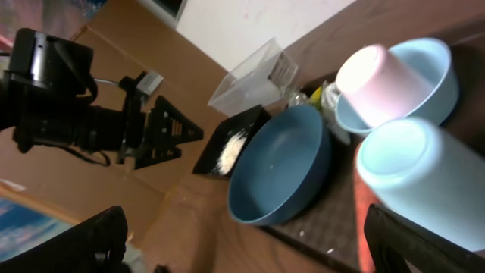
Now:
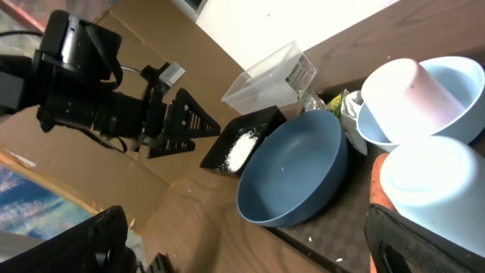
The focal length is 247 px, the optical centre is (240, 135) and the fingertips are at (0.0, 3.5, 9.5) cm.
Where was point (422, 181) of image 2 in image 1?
[394, 163]
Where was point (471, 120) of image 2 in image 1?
[441, 100]
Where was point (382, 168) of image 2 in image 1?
[358, 154]
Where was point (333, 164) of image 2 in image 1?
[317, 157]
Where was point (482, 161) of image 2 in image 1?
[447, 138]
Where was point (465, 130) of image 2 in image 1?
[435, 109]
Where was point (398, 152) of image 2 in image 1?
[371, 137]
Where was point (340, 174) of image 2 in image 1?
[325, 166]
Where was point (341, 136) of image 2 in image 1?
[322, 128]
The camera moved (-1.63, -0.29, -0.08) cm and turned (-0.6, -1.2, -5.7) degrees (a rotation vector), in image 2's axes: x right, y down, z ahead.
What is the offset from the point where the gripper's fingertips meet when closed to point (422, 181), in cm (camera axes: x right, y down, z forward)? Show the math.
In image 1: (394, 163)
Lens distortion: small
With the camera's turn undone = (394, 163) rotated by (0.6, 1.2, 5.7) degrees = (398, 176)
Parallax in x = 398 − 422 = -24 px
Pixels from centre = 398 − 240 = 158 px
Depth = (focal length × move right − pixels from centre × move ahead) / parallax = (247 × (-1.63) − 158 × (-0.08)) / (-24) = (-402.61 − (-12.64)) / (-24) = -389.97 / (-24) = 16.2 cm
Right of the camera ≈ 12.1 cm
Down from the camera ≈ 3.1 cm
From the fingertips = (right, down, depth) − fingertips = (12.1, 3.1, 16.2) − (0.0, 3.5, 9.5) = (12.1, -0.4, 6.7) cm
Between the fingers? no
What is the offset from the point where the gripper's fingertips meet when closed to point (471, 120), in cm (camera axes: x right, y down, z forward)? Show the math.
In image 1: (441, 100)
Lens distortion: small
With the camera's turn undone = (441, 100) rotated by (0.6, 1.2, 5.7) degrees = (453, 118)
Parallax in x = 453 − 471 = -18 px
Pixels from centre = 453 − 240 = 213 px
Depth = (focal length × move right − pixels from centre × move ahead) / parallax = (247 × (-1.63) − 213 × (-0.08)) / (-18) = (-402.61 − (-17.04)) / (-18) = -385.57 / (-18) = 21.4 cm
Right of the camera ≈ 20.3 cm
Down from the camera ≈ -1.3 cm
From the fingertips = (right, down, depth) − fingertips = (20.3, -1.3, 21.4) − (0.0, 3.5, 9.5) = (20.3, -4.8, 11.9) cm
Between the fingers? no
